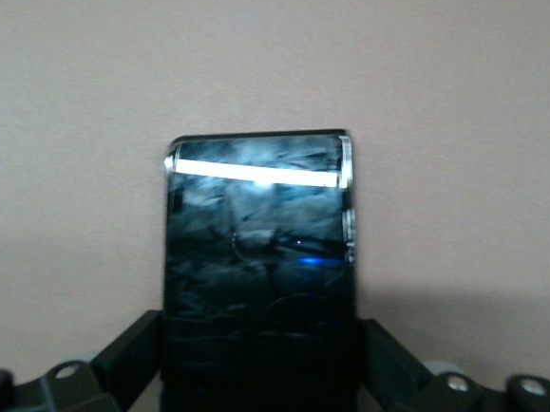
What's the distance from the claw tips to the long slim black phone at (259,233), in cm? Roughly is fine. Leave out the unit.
5

